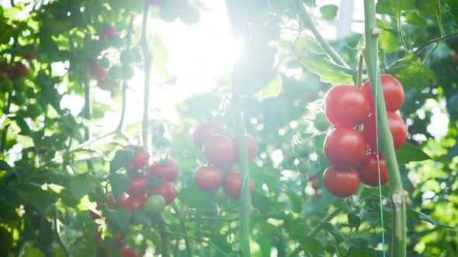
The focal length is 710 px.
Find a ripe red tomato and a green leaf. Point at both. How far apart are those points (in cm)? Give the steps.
Ripe red tomato: at (346, 106), depth: about 101.4 cm
Green leaf: at (326, 70), depth: about 109.9 cm
Gap in the image plane: about 6.0 cm
Depth gap = 109.9 - 101.4 = 8.5 cm
Distance = sqrt(gap in the image plane^2 + depth gap^2) = sqrt(6.0^2 + 8.5^2) = 10.4 cm
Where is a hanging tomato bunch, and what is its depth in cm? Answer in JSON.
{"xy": [355, 141], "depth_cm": 102.6}
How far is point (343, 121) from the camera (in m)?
1.048
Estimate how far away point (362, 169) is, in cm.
107.0
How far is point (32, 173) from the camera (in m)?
1.390
